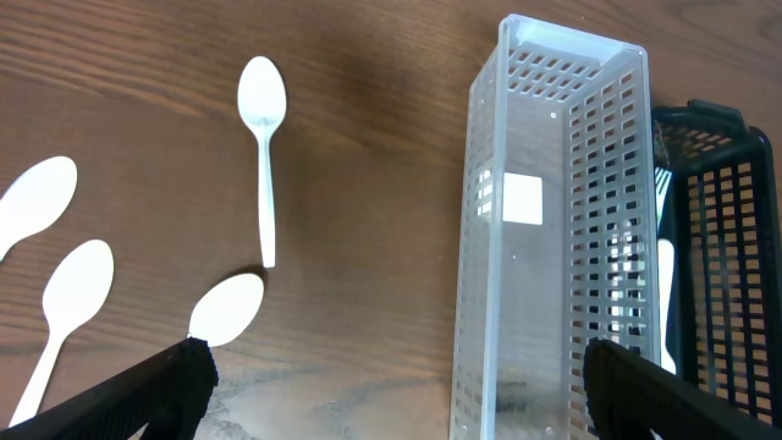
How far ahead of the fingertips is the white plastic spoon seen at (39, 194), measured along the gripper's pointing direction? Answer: About 7.5 in
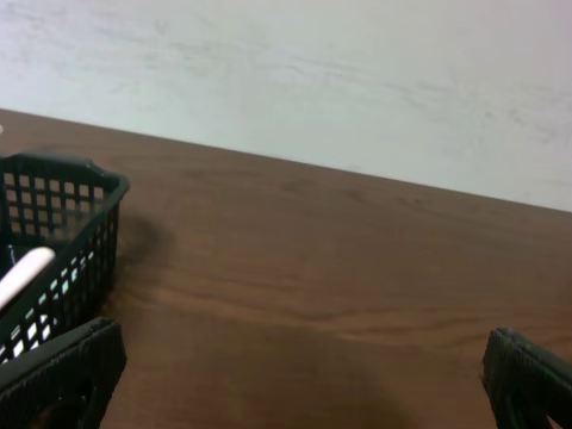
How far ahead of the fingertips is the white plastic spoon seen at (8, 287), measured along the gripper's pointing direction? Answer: About 6.5 in
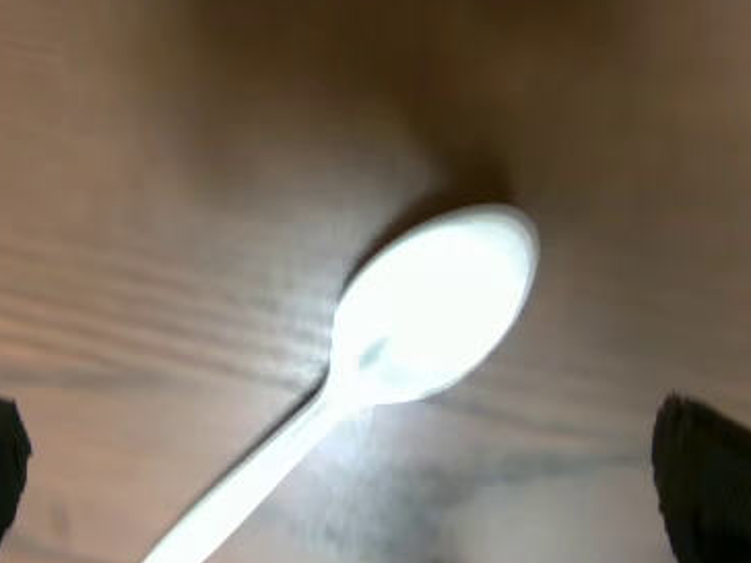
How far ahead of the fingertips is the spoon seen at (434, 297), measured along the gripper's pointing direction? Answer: About 2.9 in
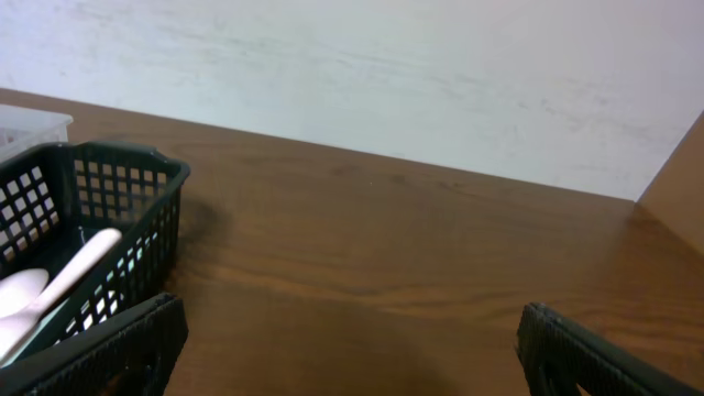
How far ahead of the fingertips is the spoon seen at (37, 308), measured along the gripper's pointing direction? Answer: About 4.8 in
